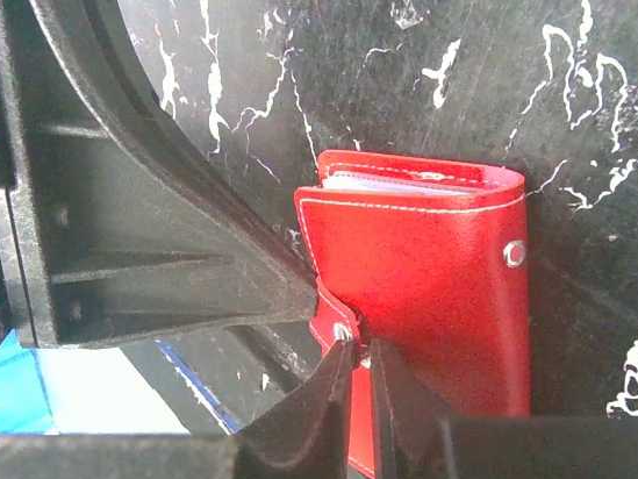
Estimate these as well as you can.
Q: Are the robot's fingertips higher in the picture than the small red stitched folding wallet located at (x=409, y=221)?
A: No.
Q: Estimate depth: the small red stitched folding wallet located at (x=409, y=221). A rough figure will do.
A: 5 inches.
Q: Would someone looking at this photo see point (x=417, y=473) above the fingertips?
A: No.
